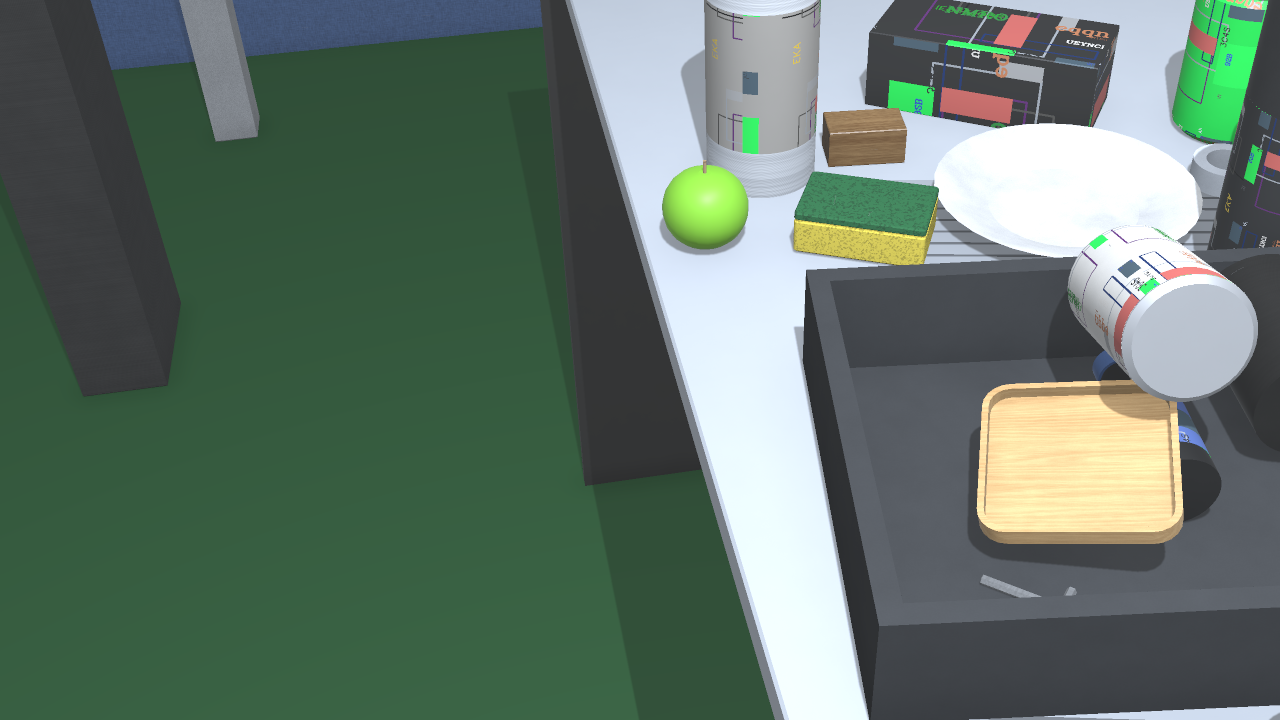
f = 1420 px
[request] At what distance from the camera does the can at (1162, 313) appear?
[A] 151.6 centimeters [B] 213.7 centimeters [C] 107.6 centimeters [D] 76.3 centimeters
[reply] D
[request] Identify whichever of the spot at (972, 179) and the tray at (1079, 464) lies farther from the camera.
[A] the spot at (972, 179) [B] the tray at (1079, 464)
[reply] A
[request] how far the block at (864, 137) from the tray at (1079, 464)
[A] 42.2 centimeters [B] 85.3 centimeters
[reply] A
[request] Along the optical axis, what's the offset from the spot at (1121, 540) to the sponge at (865, 219)?
[A] 73.3 centimeters [B] 26.9 centimeters [C] 44.4 centimeters [D] 16.3 centimeters
[reply] B
[request] Tell me which of the spot at (453, 317) and the block at (864, 137) is more distant from the lens.
[A] the block at (864, 137) [B] the spot at (453, 317)
[reply] B
